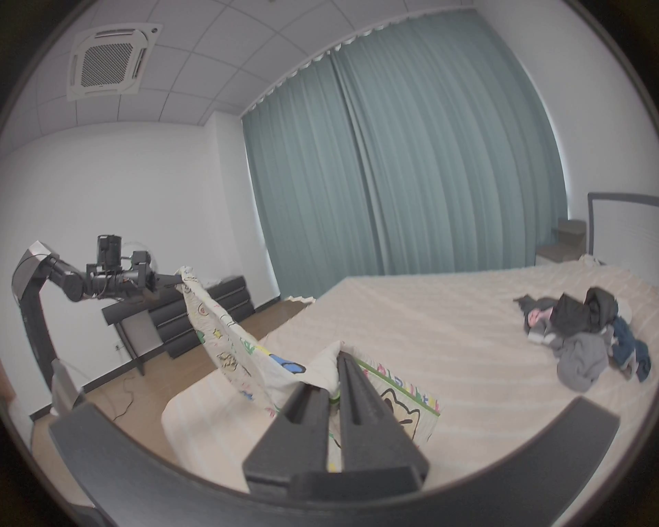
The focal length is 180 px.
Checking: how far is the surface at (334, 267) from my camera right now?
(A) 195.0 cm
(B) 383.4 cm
(A) 195.0 cm
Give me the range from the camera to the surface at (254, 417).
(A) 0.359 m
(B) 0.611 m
(A) 0.359 m
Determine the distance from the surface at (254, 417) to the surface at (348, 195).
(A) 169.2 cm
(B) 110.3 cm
(A) 169.2 cm
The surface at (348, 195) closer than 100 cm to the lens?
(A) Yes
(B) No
(B) No
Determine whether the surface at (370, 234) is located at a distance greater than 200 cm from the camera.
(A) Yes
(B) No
(B) No
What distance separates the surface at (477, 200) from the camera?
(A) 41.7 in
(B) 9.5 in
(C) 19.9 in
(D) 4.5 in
(A) 41.7 in
